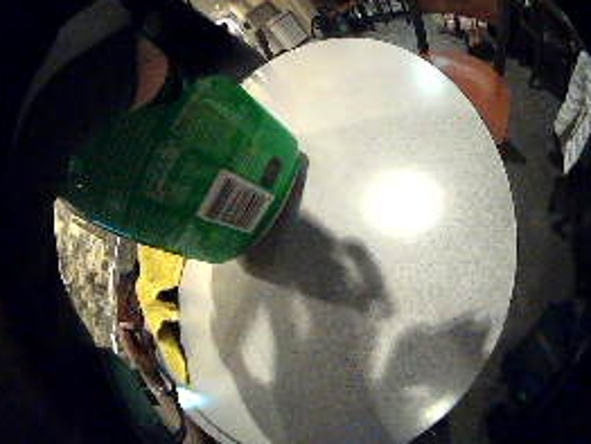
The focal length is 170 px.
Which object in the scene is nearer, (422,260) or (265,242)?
(422,260)

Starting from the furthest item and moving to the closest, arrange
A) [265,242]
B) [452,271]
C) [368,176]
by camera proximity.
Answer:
[265,242], [368,176], [452,271]

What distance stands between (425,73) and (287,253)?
0.17m

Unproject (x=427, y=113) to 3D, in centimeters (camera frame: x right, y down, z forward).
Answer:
(8.0, -6.5, 7.2)

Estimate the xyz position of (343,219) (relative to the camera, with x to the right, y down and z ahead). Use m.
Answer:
(0.026, -0.001, 0.091)

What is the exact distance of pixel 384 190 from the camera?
8.0 cm

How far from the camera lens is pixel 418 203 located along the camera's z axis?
0.223ft

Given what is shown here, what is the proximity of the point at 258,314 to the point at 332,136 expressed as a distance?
0.14 m

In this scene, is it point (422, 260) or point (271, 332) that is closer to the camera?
point (422, 260)

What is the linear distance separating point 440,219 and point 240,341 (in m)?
0.15

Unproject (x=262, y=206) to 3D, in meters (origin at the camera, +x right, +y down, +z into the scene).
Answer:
(-0.020, -0.009, 0.103)

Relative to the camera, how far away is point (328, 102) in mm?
128

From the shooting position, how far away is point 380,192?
82 mm

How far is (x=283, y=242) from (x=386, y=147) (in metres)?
0.09

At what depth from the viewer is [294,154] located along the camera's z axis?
0.11m

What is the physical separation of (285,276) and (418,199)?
87 millimetres

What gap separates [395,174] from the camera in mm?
78

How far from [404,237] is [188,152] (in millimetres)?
105

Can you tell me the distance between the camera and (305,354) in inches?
3.24

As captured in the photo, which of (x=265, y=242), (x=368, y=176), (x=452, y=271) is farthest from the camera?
(x=265, y=242)

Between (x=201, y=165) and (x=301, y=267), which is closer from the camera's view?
(x=201, y=165)

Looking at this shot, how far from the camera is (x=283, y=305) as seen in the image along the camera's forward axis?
10.1cm

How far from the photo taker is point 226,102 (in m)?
0.07
